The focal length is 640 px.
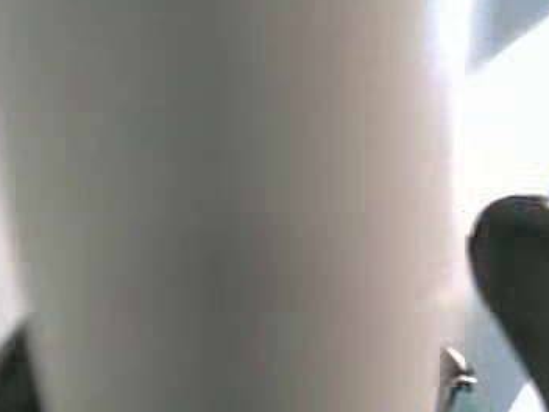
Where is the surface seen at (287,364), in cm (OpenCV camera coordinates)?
(0.1, 1.6, 6.5)

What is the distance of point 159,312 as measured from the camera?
0.062m

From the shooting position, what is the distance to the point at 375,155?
0.062 meters

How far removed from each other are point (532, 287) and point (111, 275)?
0.054m

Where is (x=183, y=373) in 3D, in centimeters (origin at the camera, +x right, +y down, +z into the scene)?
(-0.9, 1.7, 6.4)

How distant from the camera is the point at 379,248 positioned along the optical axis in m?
0.066

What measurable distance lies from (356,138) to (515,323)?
0.044 meters

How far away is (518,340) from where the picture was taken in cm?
8.8

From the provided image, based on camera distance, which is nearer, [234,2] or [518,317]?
[234,2]

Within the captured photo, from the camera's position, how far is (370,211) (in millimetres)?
64

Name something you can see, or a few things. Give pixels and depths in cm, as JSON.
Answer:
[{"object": "tube", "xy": [217, 189], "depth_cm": 5.7}]

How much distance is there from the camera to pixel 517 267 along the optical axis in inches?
3.44

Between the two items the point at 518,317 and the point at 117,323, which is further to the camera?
the point at 518,317

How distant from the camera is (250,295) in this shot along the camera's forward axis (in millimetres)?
62

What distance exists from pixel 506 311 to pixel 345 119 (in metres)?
0.048

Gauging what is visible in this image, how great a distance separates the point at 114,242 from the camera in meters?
0.061

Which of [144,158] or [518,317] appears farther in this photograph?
[518,317]
